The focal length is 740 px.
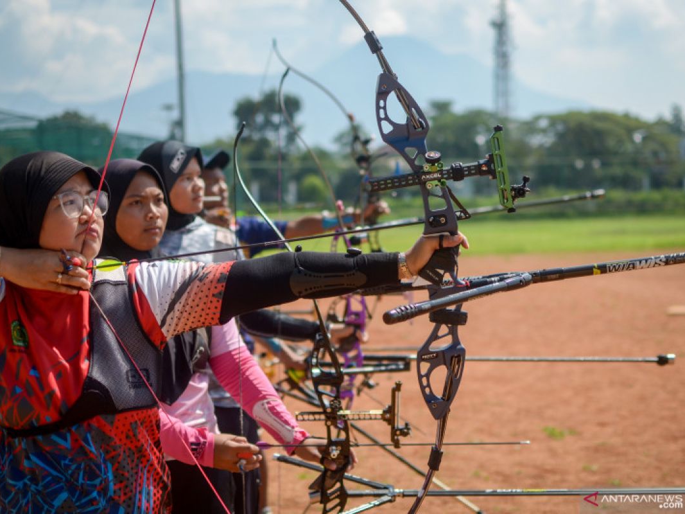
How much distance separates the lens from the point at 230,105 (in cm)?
542

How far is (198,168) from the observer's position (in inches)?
141

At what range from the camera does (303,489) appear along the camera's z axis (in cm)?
517

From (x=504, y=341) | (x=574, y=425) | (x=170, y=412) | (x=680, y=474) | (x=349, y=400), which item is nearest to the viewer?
(x=170, y=412)

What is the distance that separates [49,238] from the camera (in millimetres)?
1824

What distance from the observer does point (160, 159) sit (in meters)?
3.46

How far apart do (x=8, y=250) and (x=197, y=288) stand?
47 cm

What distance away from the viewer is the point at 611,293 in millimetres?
14645

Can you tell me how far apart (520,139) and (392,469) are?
61635 millimetres

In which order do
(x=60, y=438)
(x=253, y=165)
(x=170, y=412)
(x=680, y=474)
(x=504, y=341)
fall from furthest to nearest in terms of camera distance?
(x=253, y=165) > (x=504, y=341) > (x=680, y=474) > (x=170, y=412) > (x=60, y=438)

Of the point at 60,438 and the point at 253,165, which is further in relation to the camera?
the point at 253,165

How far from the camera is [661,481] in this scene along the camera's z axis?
16.8ft

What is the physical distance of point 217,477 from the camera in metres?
2.68

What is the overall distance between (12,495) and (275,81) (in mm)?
3023

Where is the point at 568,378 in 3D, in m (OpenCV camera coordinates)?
(2.58, 1.39, 8.36)

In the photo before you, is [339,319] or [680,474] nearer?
[339,319]

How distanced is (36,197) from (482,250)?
2282 cm

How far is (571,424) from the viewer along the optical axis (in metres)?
6.63

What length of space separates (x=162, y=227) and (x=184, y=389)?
1.92 feet

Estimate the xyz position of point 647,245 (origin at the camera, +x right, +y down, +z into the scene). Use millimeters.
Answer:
(9457, -349, 22695)

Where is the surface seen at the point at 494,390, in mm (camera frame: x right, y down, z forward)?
(1639, 1441, 7936)

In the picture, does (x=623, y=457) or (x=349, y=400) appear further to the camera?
(x=623, y=457)

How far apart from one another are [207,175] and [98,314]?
2994 mm
